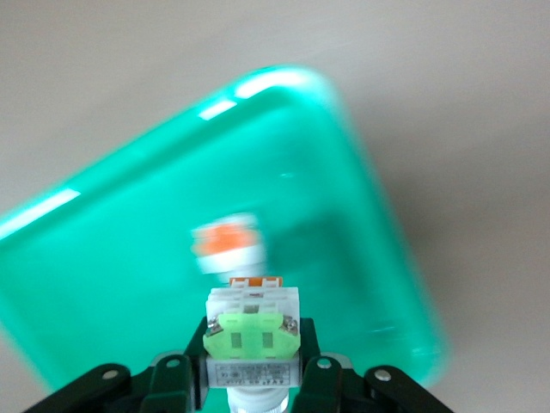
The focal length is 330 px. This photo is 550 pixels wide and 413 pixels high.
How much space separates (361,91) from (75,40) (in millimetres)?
207

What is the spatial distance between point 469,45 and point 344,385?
8.48 inches

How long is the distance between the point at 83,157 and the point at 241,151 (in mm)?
129

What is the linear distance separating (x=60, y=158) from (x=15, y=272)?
0.113 meters

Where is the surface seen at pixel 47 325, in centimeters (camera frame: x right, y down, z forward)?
(-20.8, 10.4, 29.8)

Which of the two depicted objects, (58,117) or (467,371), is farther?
(467,371)

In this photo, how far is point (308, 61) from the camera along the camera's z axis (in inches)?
8.80

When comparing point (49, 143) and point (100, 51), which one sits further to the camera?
point (49, 143)

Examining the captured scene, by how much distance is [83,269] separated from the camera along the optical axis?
0.964 ft

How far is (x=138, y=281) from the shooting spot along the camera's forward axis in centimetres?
29.0

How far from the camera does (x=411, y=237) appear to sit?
250 millimetres

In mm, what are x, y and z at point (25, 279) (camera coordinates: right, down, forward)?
(-225, 61, 294)

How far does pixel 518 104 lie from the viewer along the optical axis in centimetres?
21.6

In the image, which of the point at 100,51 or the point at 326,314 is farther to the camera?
the point at 326,314

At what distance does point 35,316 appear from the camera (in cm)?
29.3

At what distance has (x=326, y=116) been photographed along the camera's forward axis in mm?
209

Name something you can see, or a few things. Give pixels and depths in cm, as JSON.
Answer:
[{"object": "green-faced white switch", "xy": [250, 330], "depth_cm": 12.4}, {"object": "green tray", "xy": [130, 284], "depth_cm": 29.3}, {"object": "orange-faced white switch", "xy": [229, 246], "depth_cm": 23.7}]

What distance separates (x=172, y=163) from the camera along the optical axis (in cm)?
25.1
